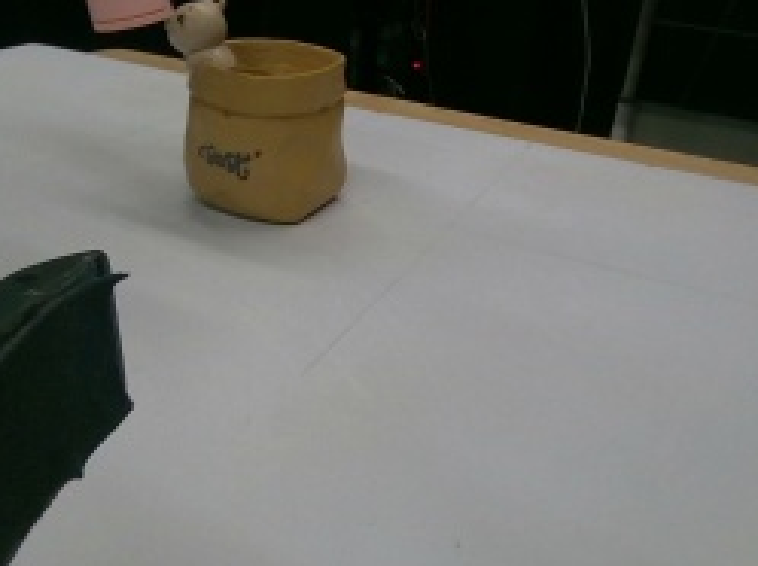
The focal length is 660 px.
What's the holder at pixel (263, 129)'s width?
(A) 4.1 centimeters
(B) 7.7 centimeters
(B)
